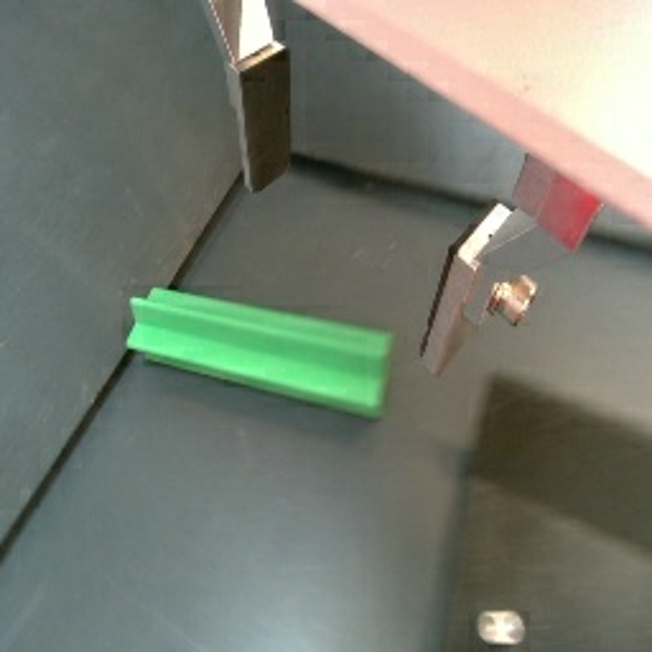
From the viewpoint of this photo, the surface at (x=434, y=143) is 0.28 m away.
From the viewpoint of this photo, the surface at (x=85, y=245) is 0.24 m away.
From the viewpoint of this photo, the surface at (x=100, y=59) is 0.26 m away.
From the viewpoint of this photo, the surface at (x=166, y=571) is 0.19 m away.
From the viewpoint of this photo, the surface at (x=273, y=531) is 0.20 m away.
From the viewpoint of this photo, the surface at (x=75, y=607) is 0.19 m away.
